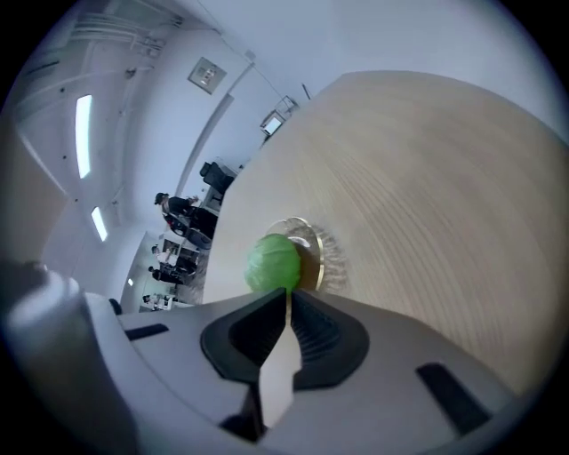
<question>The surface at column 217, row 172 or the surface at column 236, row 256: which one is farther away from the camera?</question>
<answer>surface at column 217, row 172</answer>
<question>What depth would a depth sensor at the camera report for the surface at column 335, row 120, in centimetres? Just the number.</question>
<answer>29.6</answer>
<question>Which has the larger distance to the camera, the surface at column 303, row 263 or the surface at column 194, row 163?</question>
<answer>surface at column 194, row 163</answer>
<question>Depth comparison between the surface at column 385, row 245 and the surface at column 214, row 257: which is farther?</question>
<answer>surface at column 214, row 257</answer>
